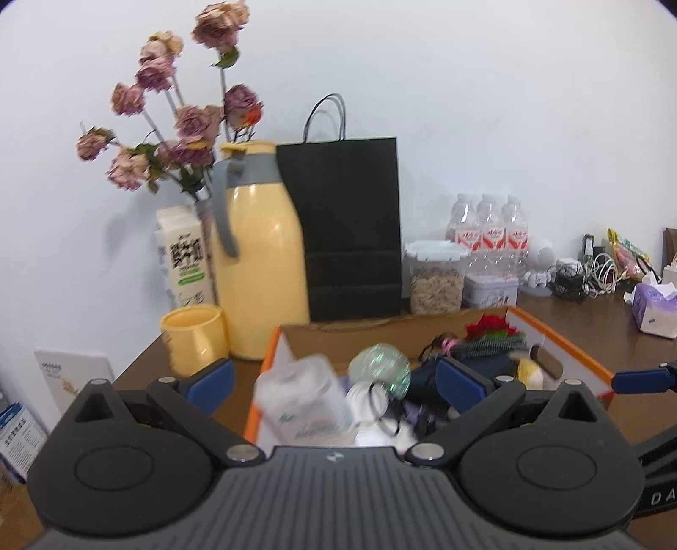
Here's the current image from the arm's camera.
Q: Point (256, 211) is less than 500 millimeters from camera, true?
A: Yes
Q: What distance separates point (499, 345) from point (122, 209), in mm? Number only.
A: 820
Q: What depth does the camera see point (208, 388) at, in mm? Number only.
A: 111
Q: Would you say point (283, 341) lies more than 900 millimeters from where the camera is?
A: No
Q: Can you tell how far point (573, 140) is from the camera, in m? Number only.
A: 0.595
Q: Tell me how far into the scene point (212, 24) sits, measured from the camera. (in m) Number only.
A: 0.280
